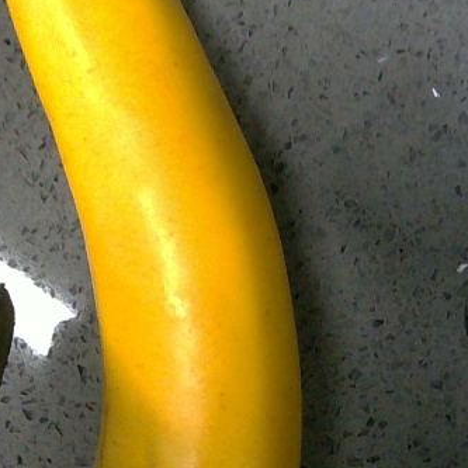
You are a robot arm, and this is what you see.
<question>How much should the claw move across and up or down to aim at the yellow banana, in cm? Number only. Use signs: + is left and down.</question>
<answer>[0.4, 0.3]</answer>
